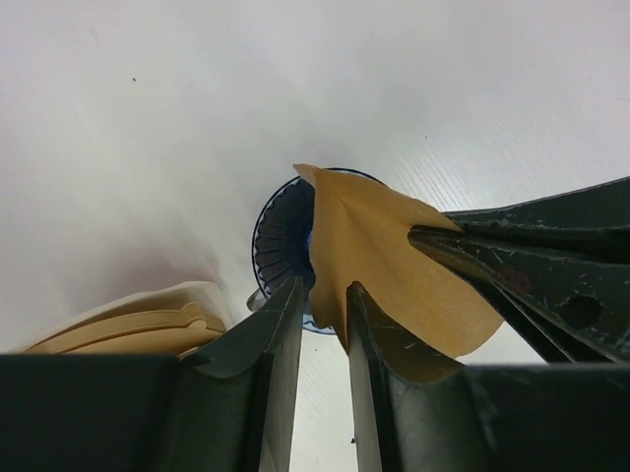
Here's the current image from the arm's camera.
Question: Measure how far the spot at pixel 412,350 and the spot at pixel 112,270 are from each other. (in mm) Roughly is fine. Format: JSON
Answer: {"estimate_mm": 363}

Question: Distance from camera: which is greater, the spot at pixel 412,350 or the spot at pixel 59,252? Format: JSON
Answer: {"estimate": "spot at pixel 59,252"}

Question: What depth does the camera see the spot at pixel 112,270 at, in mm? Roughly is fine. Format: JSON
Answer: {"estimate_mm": 368}

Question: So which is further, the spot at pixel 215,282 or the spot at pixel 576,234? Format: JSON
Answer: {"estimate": "spot at pixel 215,282"}

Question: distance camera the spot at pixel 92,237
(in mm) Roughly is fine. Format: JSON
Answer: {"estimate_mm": 366}

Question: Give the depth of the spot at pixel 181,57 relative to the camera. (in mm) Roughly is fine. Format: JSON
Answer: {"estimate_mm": 358}

